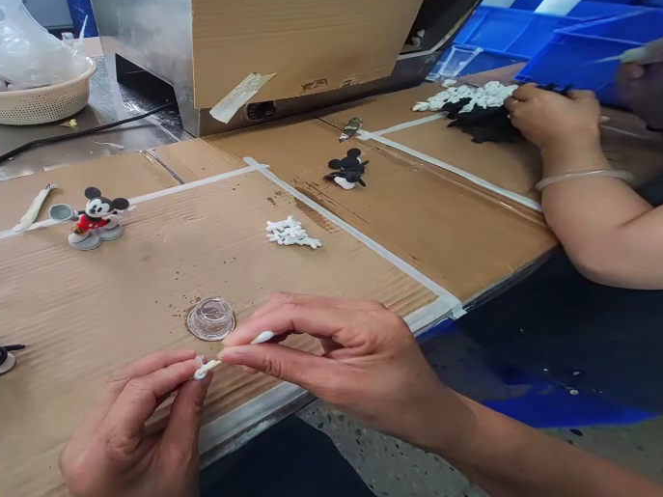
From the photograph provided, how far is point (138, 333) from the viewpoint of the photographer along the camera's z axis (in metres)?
0.218

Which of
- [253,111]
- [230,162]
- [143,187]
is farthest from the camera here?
[253,111]

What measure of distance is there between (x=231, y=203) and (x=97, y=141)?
0.269m

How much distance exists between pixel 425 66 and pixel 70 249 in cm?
82.0

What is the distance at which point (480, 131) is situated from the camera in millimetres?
606

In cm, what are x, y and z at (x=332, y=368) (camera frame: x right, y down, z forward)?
(-0.2, 7.6, 17.0)

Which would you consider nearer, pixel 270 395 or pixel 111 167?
pixel 270 395

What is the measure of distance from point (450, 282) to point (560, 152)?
0.299m

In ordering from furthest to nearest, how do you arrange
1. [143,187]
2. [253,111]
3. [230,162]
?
[253,111], [230,162], [143,187]

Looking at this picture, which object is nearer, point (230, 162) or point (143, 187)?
point (143, 187)

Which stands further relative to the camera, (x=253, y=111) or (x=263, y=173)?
(x=253, y=111)

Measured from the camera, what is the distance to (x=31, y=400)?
16.4cm

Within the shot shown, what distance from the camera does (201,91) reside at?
0.335 meters

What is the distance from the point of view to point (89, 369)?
18.8cm

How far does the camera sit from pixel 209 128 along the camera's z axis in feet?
1.399

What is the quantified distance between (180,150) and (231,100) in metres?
0.115

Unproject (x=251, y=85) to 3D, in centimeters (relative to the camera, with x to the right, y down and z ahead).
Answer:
(-9.2, -28.6, 37.1)

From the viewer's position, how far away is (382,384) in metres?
0.167

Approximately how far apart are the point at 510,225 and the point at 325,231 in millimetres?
217

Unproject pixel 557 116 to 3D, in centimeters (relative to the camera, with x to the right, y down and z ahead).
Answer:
(26.6, -22.9, 52.0)

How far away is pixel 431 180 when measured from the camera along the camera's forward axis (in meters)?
0.494

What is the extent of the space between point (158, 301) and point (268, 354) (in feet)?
0.443

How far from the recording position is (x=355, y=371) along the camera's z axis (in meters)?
0.170
